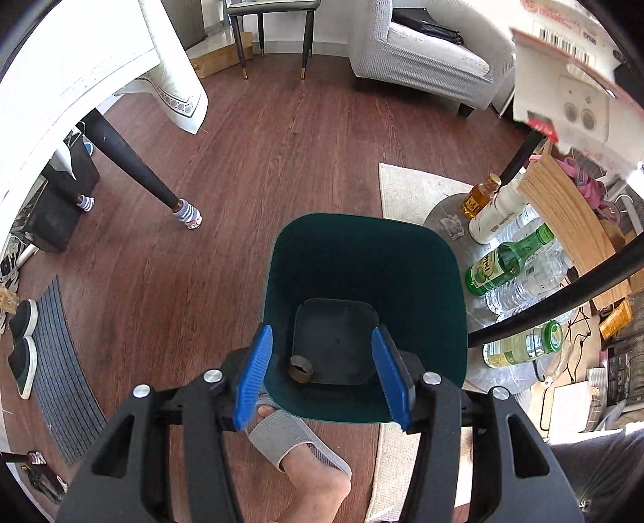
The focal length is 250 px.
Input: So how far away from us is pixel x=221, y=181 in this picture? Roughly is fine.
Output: It's roughly 65 centimeters from the lens.
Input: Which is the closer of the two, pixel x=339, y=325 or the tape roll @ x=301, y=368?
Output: The tape roll @ x=301, y=368 is closer.
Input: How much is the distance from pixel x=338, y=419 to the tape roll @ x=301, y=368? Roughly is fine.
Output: Around 24 centimeters.
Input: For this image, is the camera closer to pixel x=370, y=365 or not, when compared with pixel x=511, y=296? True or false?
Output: false
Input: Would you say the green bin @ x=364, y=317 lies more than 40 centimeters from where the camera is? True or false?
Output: true
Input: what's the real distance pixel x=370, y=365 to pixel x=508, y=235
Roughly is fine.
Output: ~40 centimeters
